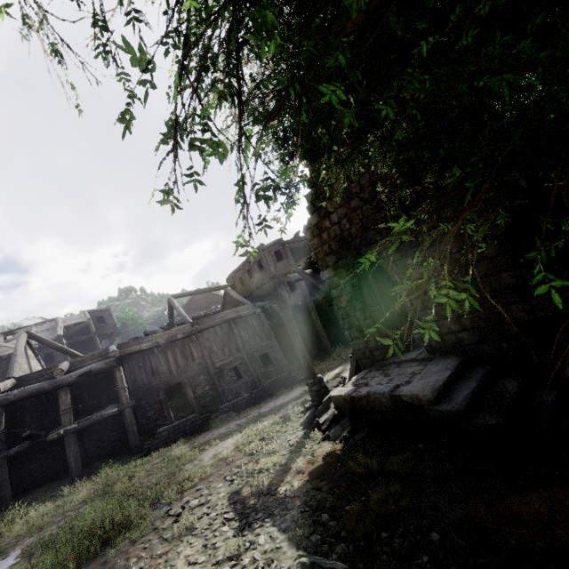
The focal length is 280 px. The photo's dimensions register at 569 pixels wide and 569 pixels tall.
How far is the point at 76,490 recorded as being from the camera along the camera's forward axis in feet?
33.7

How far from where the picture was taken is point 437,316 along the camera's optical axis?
830 centimetres

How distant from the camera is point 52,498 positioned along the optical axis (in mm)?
10133

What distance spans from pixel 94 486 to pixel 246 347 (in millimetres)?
11022

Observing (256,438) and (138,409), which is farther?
(138,409)

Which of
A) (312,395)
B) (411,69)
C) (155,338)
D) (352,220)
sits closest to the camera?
(411,69)

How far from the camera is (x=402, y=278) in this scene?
8.84 m

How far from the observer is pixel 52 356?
95.7 ft

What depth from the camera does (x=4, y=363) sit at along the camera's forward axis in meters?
23.8

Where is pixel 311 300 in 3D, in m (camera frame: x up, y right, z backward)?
(-1.40, 2.30, -24.17)

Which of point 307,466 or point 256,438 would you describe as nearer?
point 307,466

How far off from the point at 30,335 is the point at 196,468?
17.1 metres

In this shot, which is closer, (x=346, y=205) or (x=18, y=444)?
(x=346, y=205)

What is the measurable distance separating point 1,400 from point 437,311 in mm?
17343

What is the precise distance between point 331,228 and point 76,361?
1523cm

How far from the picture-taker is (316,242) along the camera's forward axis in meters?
11.1

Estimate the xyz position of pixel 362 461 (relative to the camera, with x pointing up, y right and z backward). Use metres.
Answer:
(-3.94, 1.73, -6.32)

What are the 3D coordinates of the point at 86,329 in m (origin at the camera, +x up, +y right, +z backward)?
(-5.82, -25.66, -36.91)

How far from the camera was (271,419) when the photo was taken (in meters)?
11.3

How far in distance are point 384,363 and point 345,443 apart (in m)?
3.29

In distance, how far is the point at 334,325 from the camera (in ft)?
90.3

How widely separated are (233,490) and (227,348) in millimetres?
12538

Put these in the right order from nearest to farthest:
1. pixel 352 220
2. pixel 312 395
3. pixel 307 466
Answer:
1. pixel 307 466
2. pixel 352 220
3. pixel 312 395
